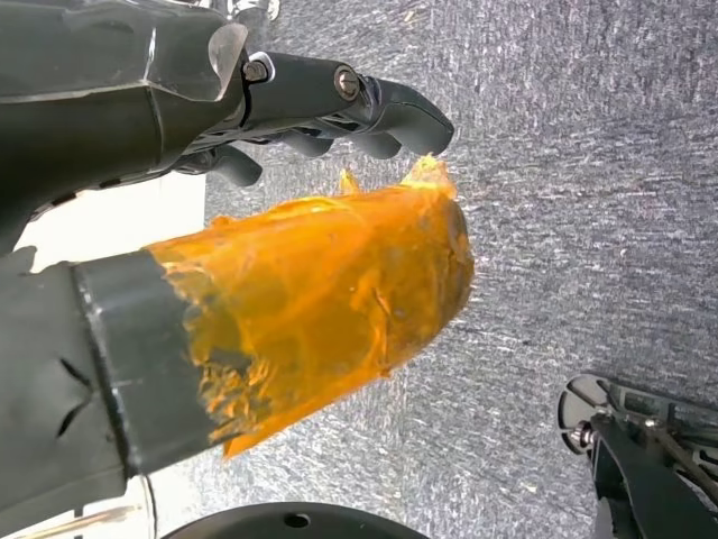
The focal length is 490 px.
Question: How far into the scene is the spot at x=420, y=429, counting from the camera? Roughly is fine.
Answer: 0.77 m

Question: Q: distance between the spot at x=420, y=429 and the spot at x=366, y=401? Roughly is fine.
Answer: 0.13 m

Question: How much distance lies between the spot at x=668, y=49 and the spot at x=276, y=456, point to point? Roughly is fine.
Answer: 0.99 m

Question: depth from camera for the spot at x=366, y=401
Roughly is fine.
Answer: 0.86 m

Question: Quick one: the spot at x=490, y=327 nearer the lens than the spot at x=668, y=49?
Answer: nope

Question: depth check: the spot at x=682, y=264 beyond the spot at x=276, y=456?
Answer: nope

Question: What's the distance between the spot at x=682, y=264 and the spot at x=490, y=327? Roughly is fine.
Answer: 0.23 m

Question: So how far away from us is the spot at x=640, y=155 in this picture? Roughly is fine.
Answer: 0.54 m

